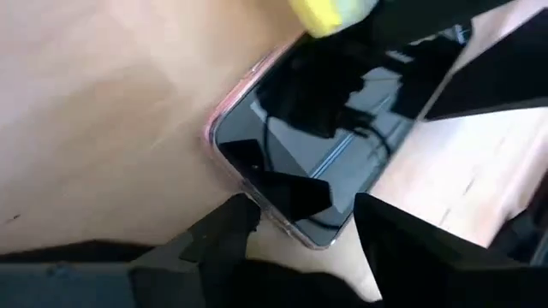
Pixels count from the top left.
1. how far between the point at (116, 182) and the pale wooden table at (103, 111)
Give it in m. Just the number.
0.020
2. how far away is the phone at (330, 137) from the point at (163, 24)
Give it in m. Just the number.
0.070
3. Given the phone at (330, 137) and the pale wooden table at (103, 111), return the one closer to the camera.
pale wooden table
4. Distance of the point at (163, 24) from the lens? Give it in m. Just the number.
0.080
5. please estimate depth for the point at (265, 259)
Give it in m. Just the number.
0.111
